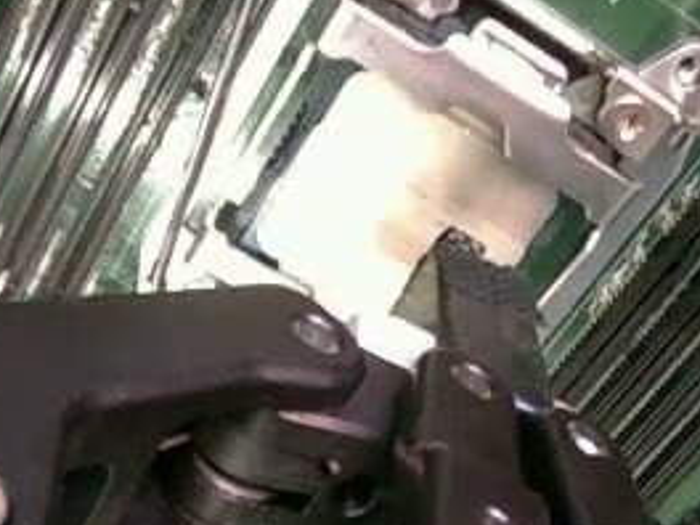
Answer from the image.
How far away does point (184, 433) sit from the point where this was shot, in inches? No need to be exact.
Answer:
around 4 inches
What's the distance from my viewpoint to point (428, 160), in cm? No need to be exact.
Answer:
around 18 centimetres
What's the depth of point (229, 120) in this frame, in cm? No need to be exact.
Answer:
around 19 centimetres
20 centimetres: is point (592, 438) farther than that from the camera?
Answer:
nope
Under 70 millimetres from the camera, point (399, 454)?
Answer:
nope
